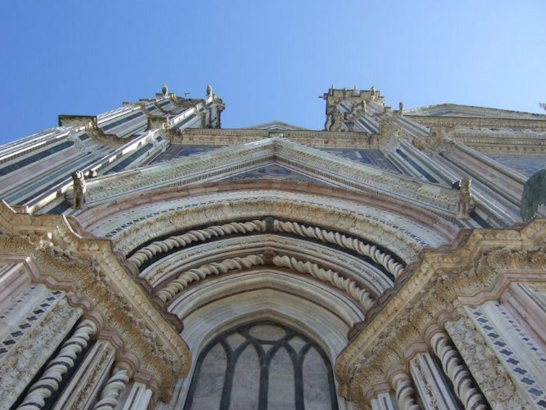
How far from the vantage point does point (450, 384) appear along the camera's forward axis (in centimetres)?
504

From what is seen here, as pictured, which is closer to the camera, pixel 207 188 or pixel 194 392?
pixel 194 392

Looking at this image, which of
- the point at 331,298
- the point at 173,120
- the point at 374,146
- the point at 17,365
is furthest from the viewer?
the point at 173,120

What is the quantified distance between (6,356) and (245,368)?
3.63 m

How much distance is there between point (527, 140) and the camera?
16.3 m

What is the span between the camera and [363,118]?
72.6 ft

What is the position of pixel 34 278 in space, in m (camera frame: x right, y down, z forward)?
(-2.34, 0.72, 5.47)

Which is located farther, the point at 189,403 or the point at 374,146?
the point at 374,146

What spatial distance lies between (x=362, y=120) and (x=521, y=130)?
575cm

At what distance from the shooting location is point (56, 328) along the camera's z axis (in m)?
5.14

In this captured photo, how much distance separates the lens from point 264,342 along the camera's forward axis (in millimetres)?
8055

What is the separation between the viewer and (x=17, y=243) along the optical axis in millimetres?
5573

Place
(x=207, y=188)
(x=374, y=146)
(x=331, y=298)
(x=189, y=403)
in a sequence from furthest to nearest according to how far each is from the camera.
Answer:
(x=374, y=146)
(x=207, y=188)
(x=331, y=298)
(x=189, y=403)

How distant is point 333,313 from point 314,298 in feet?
1.27

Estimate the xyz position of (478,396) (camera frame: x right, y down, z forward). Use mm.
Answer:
(1637, 1526, 4496)

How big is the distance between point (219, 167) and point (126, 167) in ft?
5.95

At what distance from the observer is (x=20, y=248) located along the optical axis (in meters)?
5.54

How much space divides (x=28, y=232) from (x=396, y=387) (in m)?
4.05

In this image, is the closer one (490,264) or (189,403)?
(490,264)

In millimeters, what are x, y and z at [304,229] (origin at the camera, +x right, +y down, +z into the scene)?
(512, 399, 9139)

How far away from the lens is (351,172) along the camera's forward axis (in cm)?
1082

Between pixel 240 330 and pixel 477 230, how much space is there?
397cm

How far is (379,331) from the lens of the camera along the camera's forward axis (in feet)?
20.0
